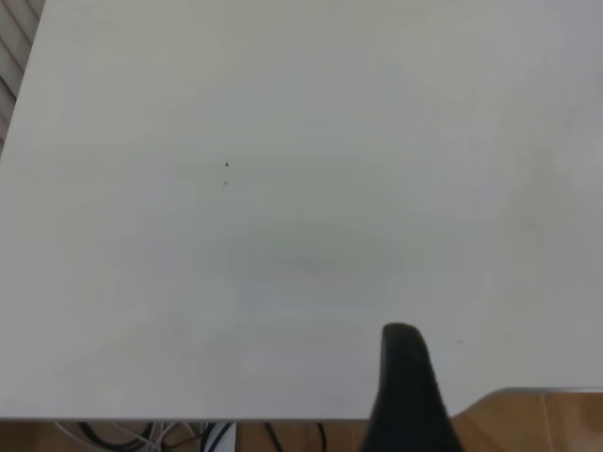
The distance from the surface at (204, 136) to the surface at (499, 127) is 286 mm.
As the crow flies, the surface at (154, 125) to the surface at (403, 115) is 244 mm.
The straight-line distance between the surface at (189, 314) and the surface at (475, 67) is 379 mm.
Checking the surface at (204, 136) against the surface at (164, 339), the farther from the camera turns out to be the surface at (204, 136).
Comparing how far the surface at (189, 314) and the surface at (475, 67) are from the camera, the nearer is the surface at (189, 314).
Seen from the camera, the surface at (403, 115) lies at a depth of 571 mm.
